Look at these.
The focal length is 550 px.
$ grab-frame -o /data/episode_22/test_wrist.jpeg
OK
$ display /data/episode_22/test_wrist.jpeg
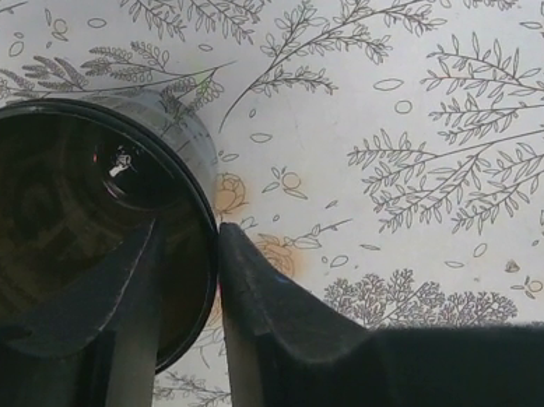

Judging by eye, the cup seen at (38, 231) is 191 mm from the camera.
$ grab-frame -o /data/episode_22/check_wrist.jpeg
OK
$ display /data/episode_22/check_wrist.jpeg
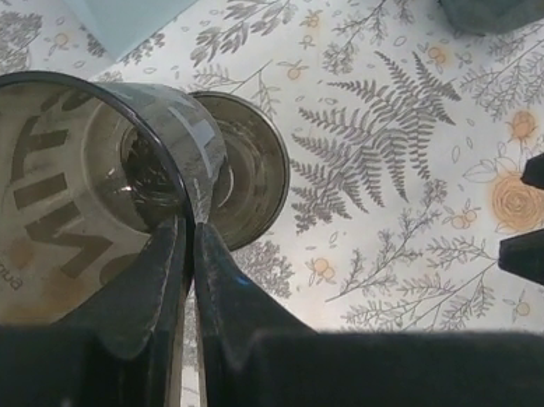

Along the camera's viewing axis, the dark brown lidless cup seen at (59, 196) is 211 mm out.
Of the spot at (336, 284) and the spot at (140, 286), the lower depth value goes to the spot at (140, 286).
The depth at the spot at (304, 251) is 400 mm.
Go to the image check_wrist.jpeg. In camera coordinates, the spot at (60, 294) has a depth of 186 mm.
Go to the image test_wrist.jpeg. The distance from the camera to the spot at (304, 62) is 224 mm.
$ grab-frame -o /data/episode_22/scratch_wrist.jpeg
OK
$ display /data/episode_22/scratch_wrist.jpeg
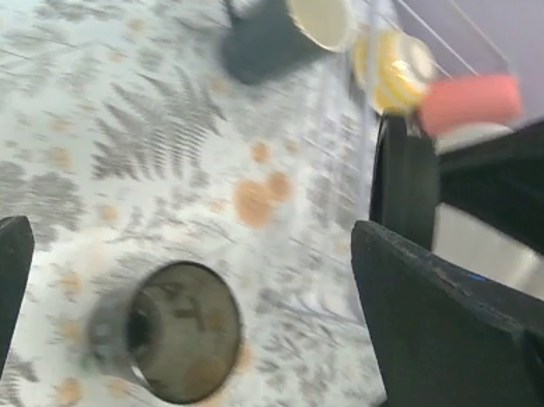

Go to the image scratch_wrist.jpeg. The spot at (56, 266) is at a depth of 394 mm.
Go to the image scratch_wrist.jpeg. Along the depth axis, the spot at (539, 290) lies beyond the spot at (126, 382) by 89 mm.
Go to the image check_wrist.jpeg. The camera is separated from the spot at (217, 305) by 88 mm.
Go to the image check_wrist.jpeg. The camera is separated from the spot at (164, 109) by 173 mm.
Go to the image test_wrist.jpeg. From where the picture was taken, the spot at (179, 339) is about 158 mm away.
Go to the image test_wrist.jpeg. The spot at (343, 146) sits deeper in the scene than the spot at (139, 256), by 127 mm.
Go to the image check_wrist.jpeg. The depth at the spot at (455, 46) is 421 mm.
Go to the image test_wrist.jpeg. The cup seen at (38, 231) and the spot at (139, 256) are 98 mm apart.
